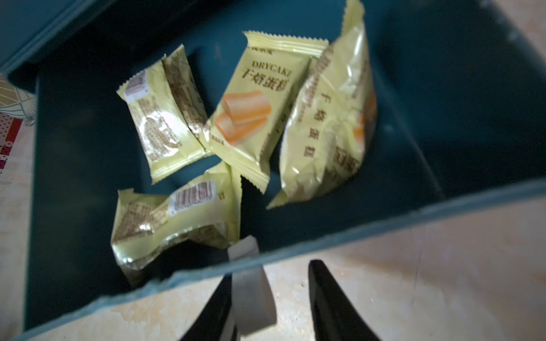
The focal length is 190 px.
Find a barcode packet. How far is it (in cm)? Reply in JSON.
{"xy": [198, 214], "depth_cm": 9.9}
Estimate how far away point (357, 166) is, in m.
0.095
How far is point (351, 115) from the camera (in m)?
0.081
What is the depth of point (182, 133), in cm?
11.9
